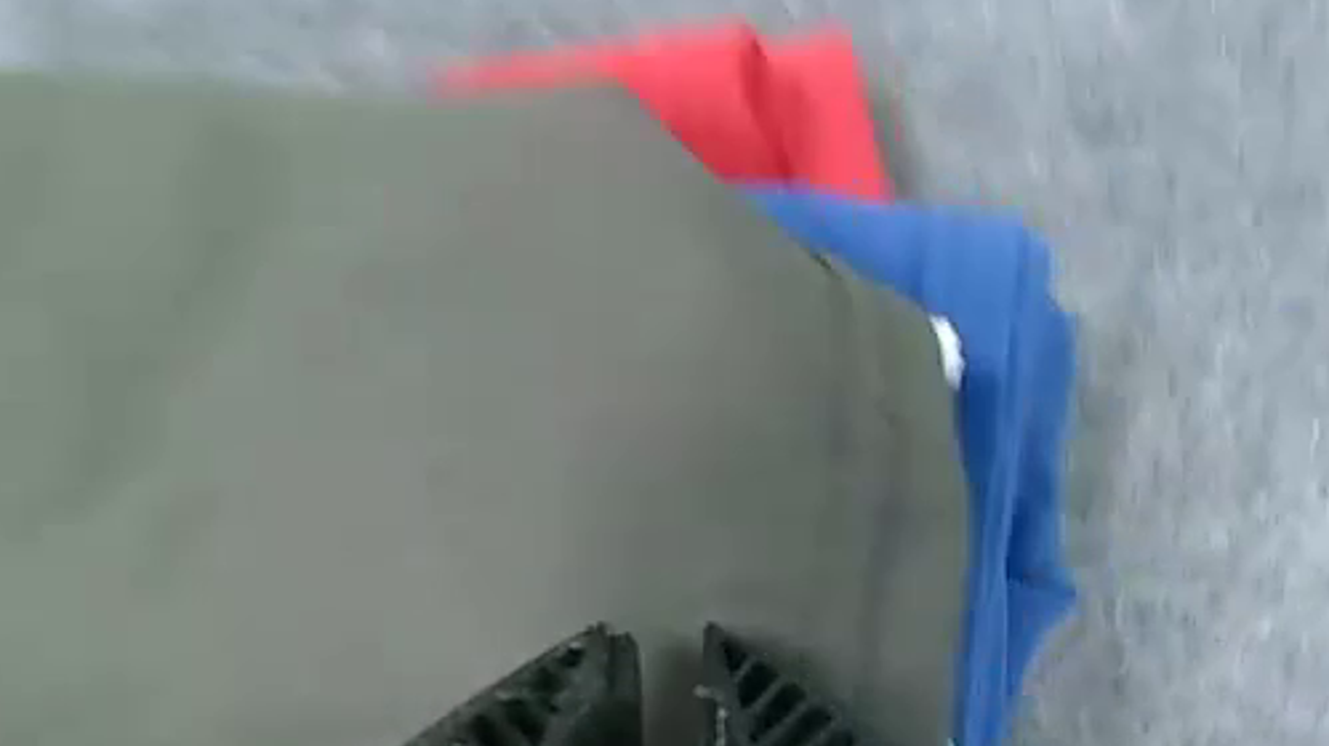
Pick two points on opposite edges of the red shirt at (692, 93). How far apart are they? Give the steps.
Physical size: about 7.6 cm
Endpoints: (467, 63), (873, 118)
Apparent size = sqrt((873 - 467)^2 + (118 - 63)^2) = 410 px
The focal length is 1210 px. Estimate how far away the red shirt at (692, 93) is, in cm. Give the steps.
Depth = focal length * physical size / apparent size = 1210 * 7.6 / 410 = 22.4 cm
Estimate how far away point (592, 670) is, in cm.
12.8
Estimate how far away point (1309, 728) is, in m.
0.242
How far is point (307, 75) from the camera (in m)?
0.226
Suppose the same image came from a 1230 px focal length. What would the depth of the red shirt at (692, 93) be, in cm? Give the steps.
Depth = focal length * physical size / apparent size = 1230 * 7.6 / 410 = 22.8 cm
